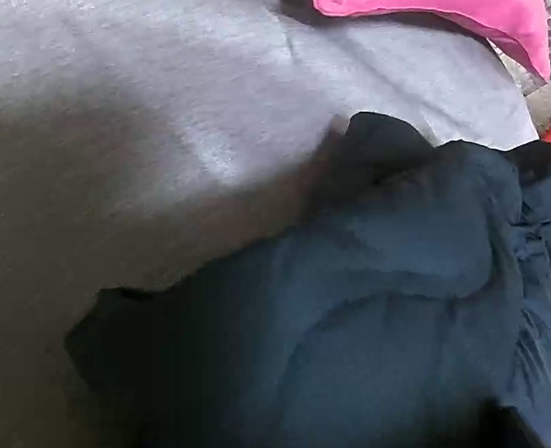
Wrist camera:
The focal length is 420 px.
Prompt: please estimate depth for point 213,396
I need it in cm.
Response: The depth is 8.2 cm.

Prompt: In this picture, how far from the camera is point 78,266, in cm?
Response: Roughly 11.1 cm from the viewpoint.

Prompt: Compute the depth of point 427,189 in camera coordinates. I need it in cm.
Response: Its depth is about 13.8 cm.

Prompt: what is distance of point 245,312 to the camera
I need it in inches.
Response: 3.6 in.

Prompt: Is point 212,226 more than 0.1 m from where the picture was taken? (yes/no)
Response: yes

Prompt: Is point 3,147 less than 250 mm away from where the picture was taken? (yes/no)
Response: yes

